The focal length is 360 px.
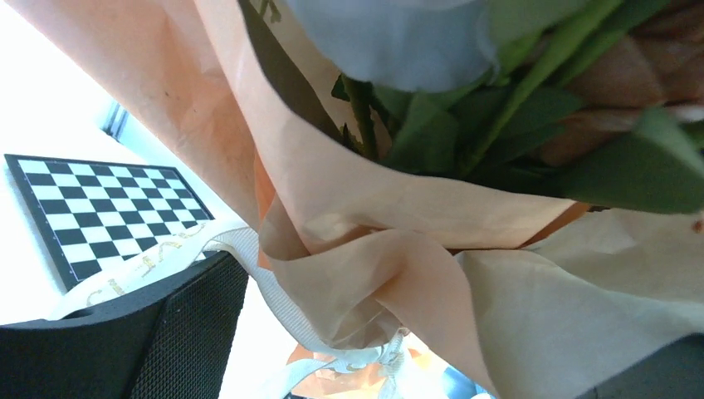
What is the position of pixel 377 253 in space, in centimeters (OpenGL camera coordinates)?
(0.5, -1.2, -8.4)

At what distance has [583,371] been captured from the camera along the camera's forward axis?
0.069 metres

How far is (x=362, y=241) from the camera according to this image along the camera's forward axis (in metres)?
0.081

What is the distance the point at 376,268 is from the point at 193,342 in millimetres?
55

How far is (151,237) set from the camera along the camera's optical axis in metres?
0.654

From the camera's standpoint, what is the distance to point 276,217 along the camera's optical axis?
8.3 centimetres

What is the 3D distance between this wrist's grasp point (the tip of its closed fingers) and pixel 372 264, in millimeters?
64

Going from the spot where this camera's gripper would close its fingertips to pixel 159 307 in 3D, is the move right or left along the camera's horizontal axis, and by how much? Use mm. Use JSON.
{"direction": "left", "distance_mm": 45}

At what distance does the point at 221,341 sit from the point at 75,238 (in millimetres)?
600

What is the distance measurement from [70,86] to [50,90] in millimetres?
41

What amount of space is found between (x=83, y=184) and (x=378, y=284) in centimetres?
77.1

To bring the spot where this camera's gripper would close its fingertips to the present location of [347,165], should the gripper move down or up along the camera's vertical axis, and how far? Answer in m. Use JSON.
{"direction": "up", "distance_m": 0.025}

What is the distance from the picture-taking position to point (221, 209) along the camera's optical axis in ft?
2.799

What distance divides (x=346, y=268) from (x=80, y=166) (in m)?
0.817

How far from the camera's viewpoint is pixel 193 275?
0.102 meters

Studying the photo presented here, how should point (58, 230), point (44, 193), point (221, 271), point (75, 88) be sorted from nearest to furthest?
point (221, 271) → point (58, 230) → point (44, 193) → point (75, 88)

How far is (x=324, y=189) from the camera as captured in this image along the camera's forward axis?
6.7 centimetres

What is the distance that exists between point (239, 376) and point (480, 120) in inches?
24.38

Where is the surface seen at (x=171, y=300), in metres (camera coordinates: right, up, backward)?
(-0.045, -0.024, -0.086)

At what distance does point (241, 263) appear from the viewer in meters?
0.131

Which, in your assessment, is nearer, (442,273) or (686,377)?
(686,377)

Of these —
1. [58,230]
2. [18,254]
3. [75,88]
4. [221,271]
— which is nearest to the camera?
[221,271]

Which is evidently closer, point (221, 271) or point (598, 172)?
point (598, 172)

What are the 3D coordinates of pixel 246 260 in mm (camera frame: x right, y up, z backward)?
(-40, -22, -128)

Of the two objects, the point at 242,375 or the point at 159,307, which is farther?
the point at 242,375

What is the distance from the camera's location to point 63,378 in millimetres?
56

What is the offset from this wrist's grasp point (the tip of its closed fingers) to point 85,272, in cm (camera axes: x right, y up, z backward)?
(-40.5, -8.9, -37.8)
